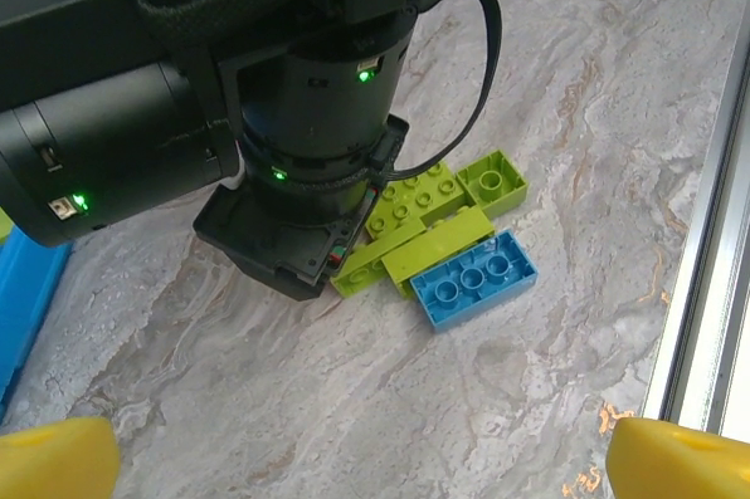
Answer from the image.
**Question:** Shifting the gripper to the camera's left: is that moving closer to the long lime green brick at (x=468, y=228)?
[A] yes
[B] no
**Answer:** B

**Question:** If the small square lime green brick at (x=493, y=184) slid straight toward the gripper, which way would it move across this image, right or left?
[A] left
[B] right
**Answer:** A

